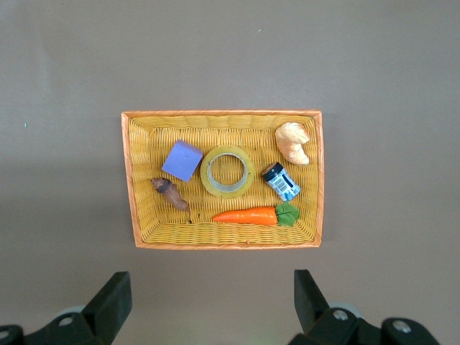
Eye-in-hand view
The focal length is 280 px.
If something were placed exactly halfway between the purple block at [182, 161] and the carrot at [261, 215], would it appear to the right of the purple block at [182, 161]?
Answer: yes
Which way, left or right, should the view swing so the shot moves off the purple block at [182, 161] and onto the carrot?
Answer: right
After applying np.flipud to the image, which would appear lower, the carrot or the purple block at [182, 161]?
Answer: the purple block
